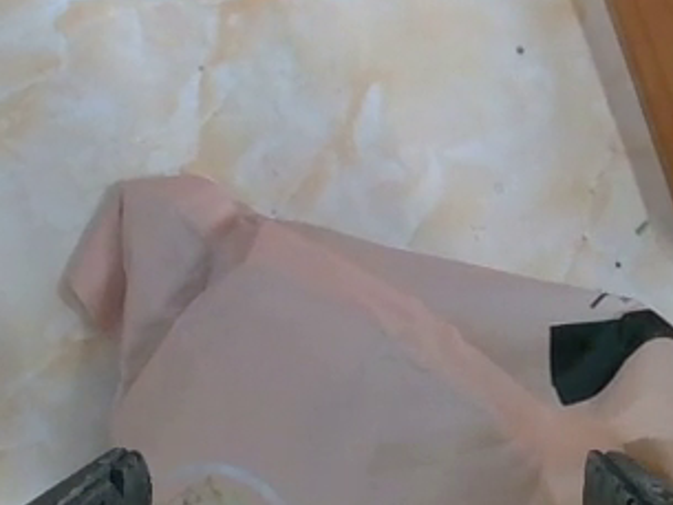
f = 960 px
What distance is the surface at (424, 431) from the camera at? 16.2 centimetres
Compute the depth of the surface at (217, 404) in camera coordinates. 18.2 centimetres
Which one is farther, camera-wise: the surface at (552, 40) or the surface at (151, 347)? The surface at (552, 40)
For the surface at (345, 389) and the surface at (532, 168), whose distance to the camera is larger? The surface at (532, 168)
